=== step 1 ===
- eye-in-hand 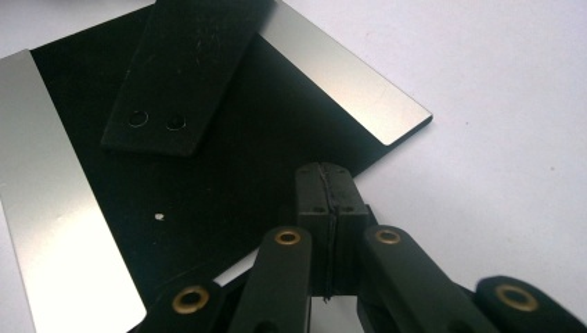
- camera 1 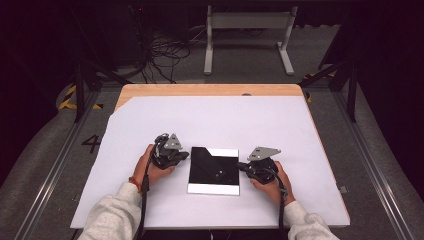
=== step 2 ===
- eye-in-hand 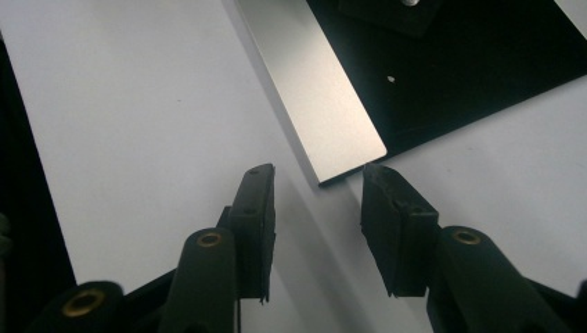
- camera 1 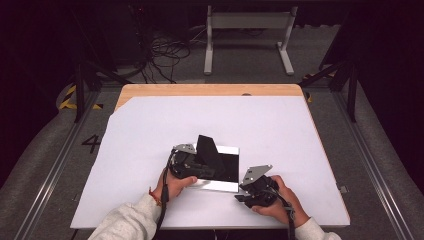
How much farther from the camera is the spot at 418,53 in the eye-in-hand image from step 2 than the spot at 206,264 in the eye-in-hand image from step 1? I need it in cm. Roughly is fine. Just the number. 5
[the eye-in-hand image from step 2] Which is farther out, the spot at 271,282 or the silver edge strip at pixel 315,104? silver edge strip at pixel 315,104
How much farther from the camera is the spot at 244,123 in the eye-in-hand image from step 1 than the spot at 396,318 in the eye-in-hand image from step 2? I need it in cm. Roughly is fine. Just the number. 3
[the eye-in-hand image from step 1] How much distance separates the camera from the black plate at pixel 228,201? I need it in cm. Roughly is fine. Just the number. 12
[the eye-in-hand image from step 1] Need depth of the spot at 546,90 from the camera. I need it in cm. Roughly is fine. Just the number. 15
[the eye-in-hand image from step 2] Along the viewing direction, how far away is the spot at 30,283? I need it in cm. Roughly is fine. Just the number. 11
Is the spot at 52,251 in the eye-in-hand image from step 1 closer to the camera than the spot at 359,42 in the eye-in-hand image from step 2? yes
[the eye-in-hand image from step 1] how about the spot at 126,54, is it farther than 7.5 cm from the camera yes
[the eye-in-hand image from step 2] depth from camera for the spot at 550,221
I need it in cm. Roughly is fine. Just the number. 11
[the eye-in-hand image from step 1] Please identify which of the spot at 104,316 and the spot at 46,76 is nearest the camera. spot at 104,316
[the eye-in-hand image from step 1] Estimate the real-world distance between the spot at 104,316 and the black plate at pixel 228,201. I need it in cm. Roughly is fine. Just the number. 5
